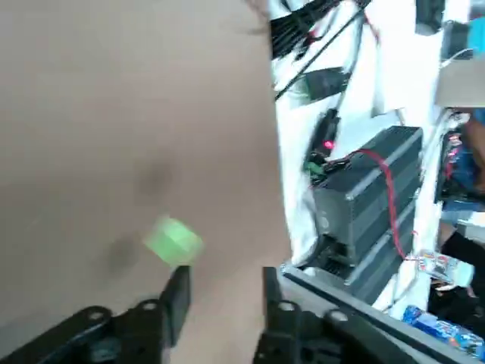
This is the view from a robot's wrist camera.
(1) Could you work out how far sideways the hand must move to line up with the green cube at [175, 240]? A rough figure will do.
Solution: 1 inch left
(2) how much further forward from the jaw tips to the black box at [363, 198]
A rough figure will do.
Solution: 8 inches
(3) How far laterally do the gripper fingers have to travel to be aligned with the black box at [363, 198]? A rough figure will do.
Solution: 6 inches right
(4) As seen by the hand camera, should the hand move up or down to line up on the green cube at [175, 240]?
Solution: up
